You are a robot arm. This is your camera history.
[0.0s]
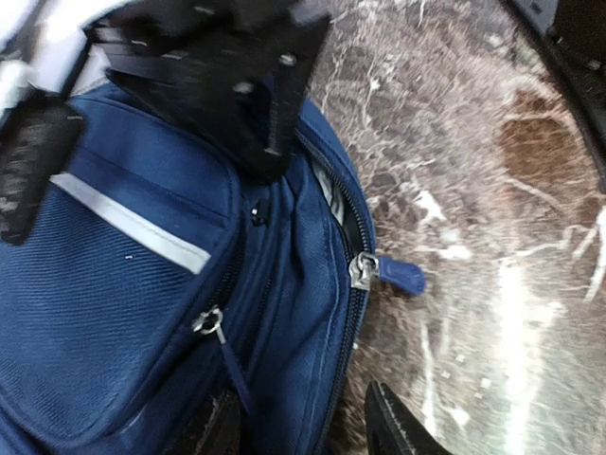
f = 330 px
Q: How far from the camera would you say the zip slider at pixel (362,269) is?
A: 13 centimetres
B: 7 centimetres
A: A
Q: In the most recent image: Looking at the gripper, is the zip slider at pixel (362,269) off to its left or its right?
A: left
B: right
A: B
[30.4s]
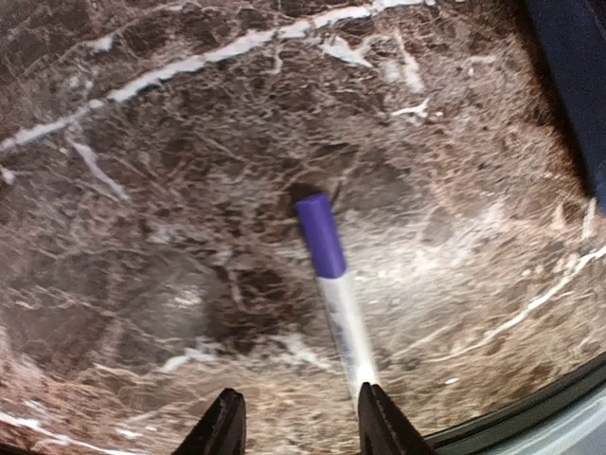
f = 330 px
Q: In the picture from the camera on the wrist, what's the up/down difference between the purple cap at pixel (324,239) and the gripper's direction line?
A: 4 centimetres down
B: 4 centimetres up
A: B
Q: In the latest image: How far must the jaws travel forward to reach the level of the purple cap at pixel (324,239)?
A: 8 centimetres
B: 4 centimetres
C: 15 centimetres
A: B
